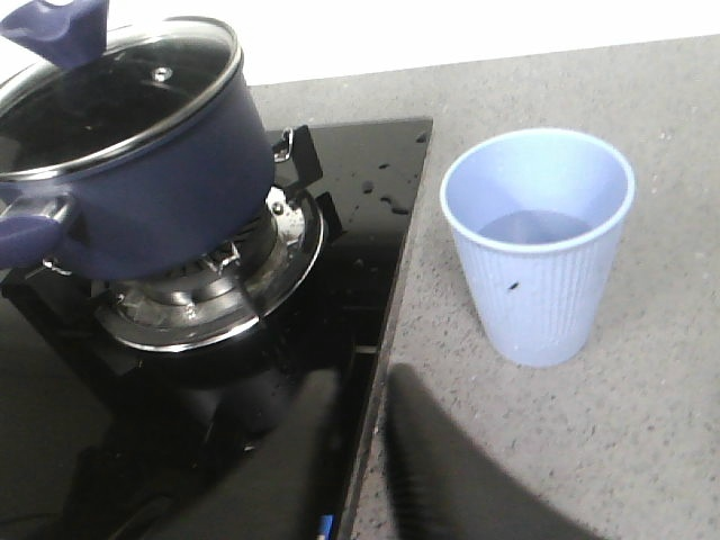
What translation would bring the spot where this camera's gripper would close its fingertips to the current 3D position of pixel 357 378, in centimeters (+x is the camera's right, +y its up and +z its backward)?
(-0.5, -3.8, -20.4)

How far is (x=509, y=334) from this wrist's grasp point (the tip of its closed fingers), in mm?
184

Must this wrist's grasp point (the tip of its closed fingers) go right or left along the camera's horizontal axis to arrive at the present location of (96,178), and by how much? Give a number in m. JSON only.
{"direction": "left", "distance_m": 0.131}

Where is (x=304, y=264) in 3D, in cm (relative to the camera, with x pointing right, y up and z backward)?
(-4.3, -0.5, -39.0)

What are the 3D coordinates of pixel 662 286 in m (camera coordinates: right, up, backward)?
(0.174, -0.016, -0.324)

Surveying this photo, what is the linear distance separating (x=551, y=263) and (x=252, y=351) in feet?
0.661

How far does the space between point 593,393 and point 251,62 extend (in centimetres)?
49.6

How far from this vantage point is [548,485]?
26.2 cm

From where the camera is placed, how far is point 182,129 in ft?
0.921

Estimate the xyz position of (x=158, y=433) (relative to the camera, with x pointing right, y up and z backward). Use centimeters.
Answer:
(-12.0, -10.2, -32.3)

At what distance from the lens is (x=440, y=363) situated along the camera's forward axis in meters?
0.322

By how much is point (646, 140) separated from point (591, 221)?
0.186 metres

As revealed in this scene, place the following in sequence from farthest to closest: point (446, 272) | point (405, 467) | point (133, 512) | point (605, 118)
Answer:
point (605, 118) → point (446, 272) → point (133, 512) → point (405, 467)

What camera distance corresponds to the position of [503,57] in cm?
54.4

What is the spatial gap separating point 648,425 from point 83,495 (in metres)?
0.297

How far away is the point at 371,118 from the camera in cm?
52.5

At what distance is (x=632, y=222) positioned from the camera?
363 millimetres

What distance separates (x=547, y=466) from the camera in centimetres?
26.8

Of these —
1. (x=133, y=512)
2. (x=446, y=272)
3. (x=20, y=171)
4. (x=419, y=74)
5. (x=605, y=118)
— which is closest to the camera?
(x=20, y=171)

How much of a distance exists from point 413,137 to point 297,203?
0.119 m

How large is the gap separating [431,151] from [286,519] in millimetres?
429

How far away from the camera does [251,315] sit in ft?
1.206

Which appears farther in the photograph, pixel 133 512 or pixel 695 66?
pixel 695 66

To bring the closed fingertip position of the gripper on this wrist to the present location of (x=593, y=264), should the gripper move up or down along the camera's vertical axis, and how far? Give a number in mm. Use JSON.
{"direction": "up", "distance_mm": 29}

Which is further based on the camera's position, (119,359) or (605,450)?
(119,359)

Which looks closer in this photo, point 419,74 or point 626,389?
point 626,389

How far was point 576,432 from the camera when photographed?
27.6 cm
